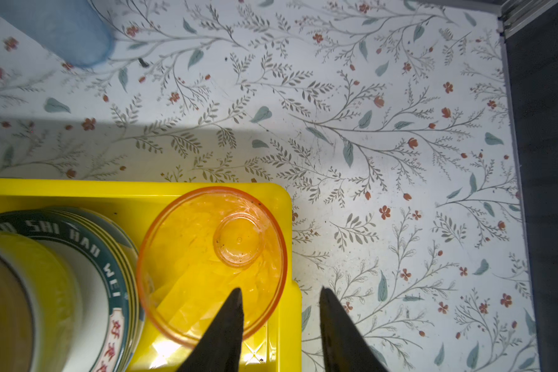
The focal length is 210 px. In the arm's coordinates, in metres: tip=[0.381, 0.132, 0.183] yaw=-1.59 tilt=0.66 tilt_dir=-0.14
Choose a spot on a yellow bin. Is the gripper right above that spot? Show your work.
Yellow bin: at (278, 345)
Where the gripper would land: (276, 284)
Offset right in the image: about 0.006 m
Offset up in the image: about -0.053 m
Image right, in the arm's axes = (cos(yaw), sin(yaw)) = (cos(-1.59), sin(-1.59)) = (-0.019, -1.000)
Image up, in the arm's axes = (-sin(yaw), cos(yaw)) = (1.000, -0.019)
Move = offset right * image right + offset up * image up = 0.006 * (-0.019, -1.000) + (-0.053) * (1.000, -0.019) = (-0.053, -0.005) m
New position = tip + move = (0.381, 0.132) + (-0.053, -0.005) = (0.328, 0.127) m
Length of the move = sqrt((-0.053)^2 + (-0.005)^2) = 0.053 m
Lined up (within 0.02 m)? 0.053 >= 0.02, so no
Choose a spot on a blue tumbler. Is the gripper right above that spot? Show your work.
Blue tumbler: at (65, 25)
Where the gripper would land: (276, 284)
Offset right in the image: about -0.215 m
Offset up in the image: about 0.224 m
Image right, in the arm's axes = (cos(yaw), sin(yaw)) = (cos(-1.59), sin(-1.59)) = (-0.019, -1.000)
Image up, in the arm's axes = (-sin(yaw), cos(yaw)) = (1.000, -0.019)
Move = offset right * image right + offset up * image up = -0.215 * (-0.019, -1.000) + 0.224 * (1.000, -0.019) = (0.228, 0.211) m
New position = tip + move = (0.381, 0.132) + (0.228, 0.211) = (0.609, 0.343) m
Length of the move = sqrt(0.228^2 + 0.211^2) = 0.311 m
Lined up (within 0.02 m)? 0.311 >= 0.02, so no
